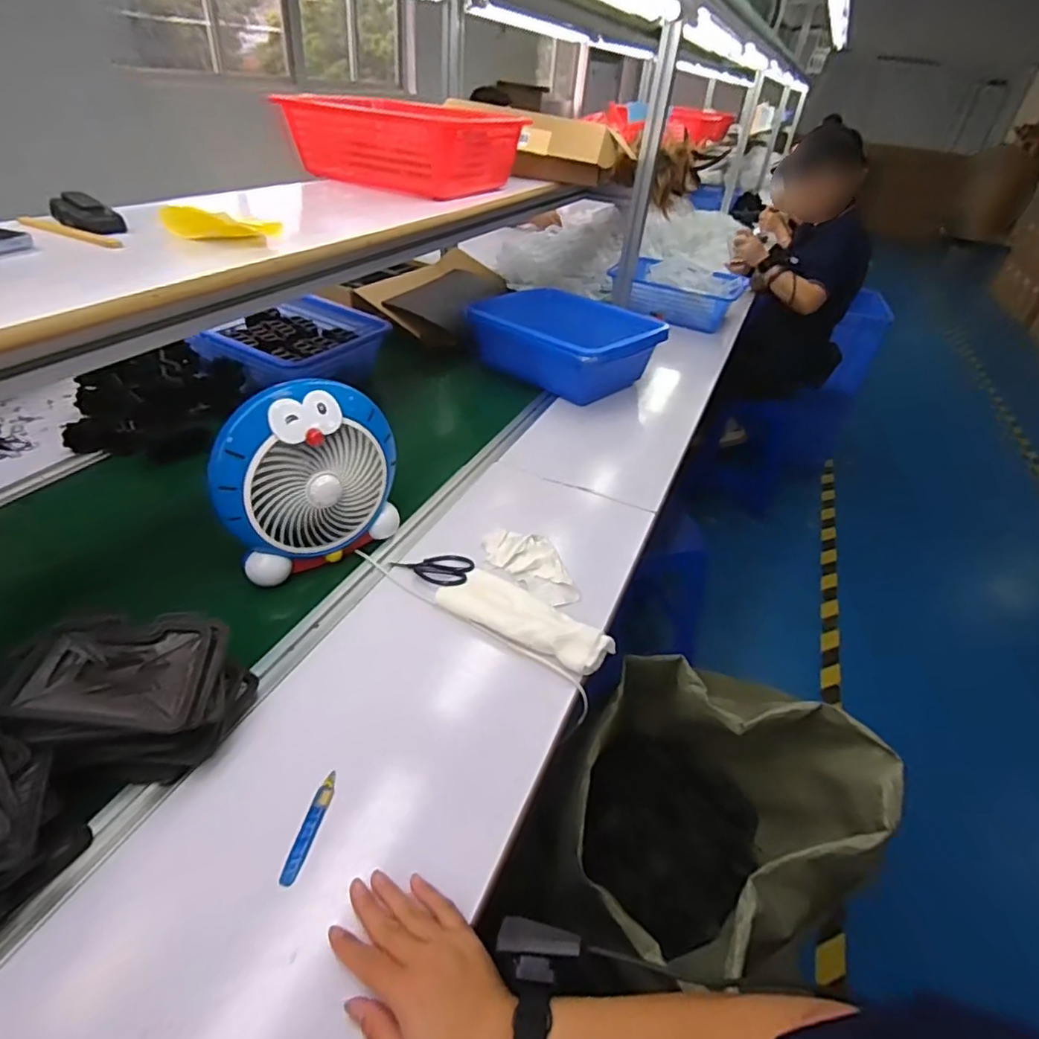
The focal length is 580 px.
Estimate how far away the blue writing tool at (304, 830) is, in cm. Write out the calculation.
Edges: (334, 771), (284, 887)
Actual size across the view ≈ 11.5 cm
Apparent size = √((334 − 284)² + (887 − 771)²) = 126 px
Depth = focal length × actual size / apparent size = 580 × 11.5 / 126 = 52.9 cm
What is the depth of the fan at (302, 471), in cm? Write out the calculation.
Edges: (214, 511), (393, 434)
Actual size across the view ≈ 25.6 cm
Apparent size = √((393 − 214)² + (511 − 434)²) = 195 px
Depth = focal length × actual size / apparent size = 580 × 25.6 / 195 = 76.1 cm
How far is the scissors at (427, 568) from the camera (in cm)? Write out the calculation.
Edges: (390, 566), (475, 566)
Actual size across the view ≈ 11.7 cm
Apparent size = 475 − 390 = 85 px
Depth = focal length × actual size / apparent size = 580 × 11.7 / 85 = 79.8 cm
